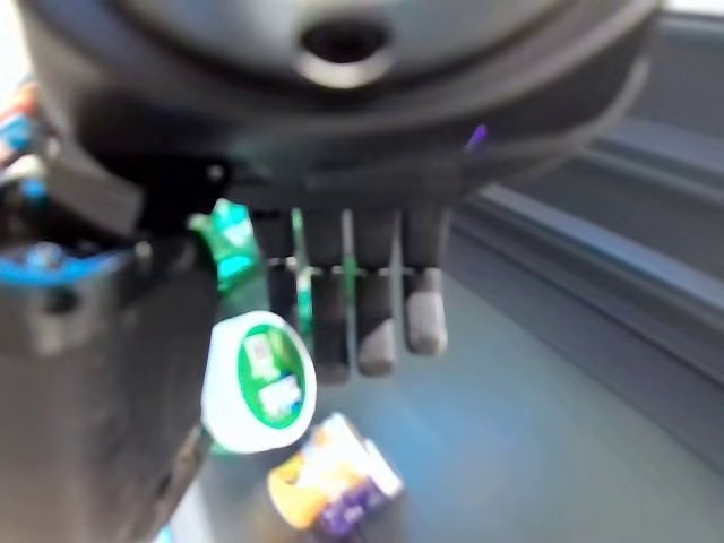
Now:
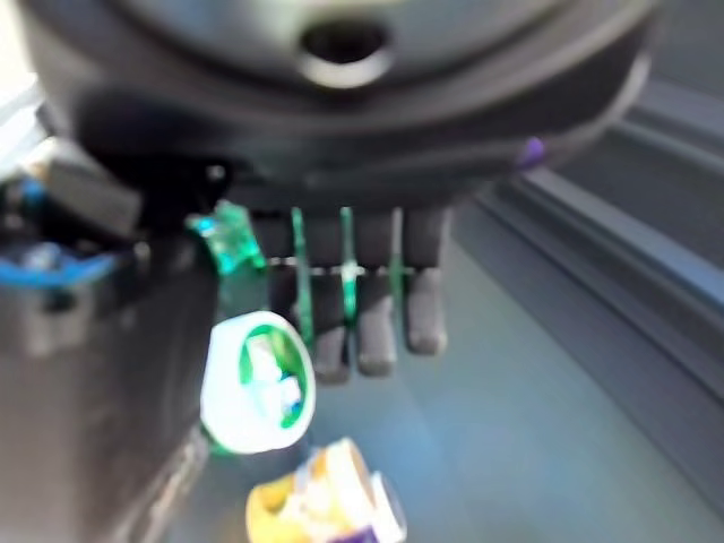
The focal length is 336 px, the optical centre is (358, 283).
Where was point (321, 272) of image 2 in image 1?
moved
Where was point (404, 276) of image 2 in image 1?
moved
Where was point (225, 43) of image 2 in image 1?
on the gripper
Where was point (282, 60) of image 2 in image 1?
on the gripper
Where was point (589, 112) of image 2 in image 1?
on the gripper
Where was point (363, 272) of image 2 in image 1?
moved
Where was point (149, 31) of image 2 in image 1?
on the gripper
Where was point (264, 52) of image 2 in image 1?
on the gripper
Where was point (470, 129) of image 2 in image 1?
on the gripper
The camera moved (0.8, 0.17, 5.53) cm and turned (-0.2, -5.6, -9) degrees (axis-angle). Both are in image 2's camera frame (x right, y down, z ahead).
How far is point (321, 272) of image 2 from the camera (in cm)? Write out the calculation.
In image 1: it moved, so can't triangulate
Depth by eye ≈ 13.3 cm
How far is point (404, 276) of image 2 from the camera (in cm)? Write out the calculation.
In image 1: it moved, so can't triangulate
Depth by eye ≈ 12.8 cm
